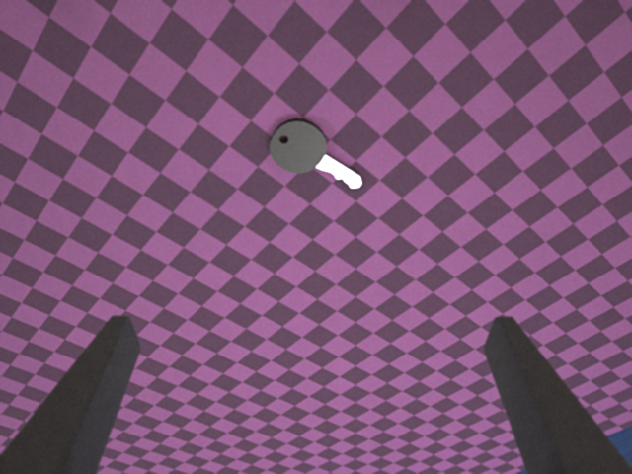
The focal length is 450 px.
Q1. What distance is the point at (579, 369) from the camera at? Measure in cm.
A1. 32.1 cm

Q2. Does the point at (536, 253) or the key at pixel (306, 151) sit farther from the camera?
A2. The point at (536, 253)

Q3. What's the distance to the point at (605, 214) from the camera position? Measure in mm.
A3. 234 mm

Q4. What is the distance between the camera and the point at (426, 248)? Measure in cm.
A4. 24.5 cm

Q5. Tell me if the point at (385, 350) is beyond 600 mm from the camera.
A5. Nope

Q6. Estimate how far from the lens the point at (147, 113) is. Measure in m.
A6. 0.192 m

